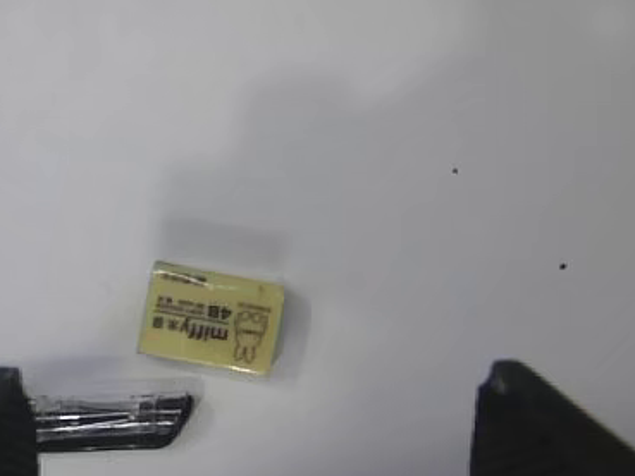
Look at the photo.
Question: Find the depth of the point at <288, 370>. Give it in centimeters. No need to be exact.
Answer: 21 cm

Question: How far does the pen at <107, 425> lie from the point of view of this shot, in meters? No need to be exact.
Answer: 0.20 m

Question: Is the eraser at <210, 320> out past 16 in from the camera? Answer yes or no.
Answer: no

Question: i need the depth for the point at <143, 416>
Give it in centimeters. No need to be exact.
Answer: 20 cm

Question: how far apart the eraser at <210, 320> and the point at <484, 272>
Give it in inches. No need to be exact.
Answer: 3 in

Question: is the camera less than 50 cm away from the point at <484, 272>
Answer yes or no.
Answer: yes

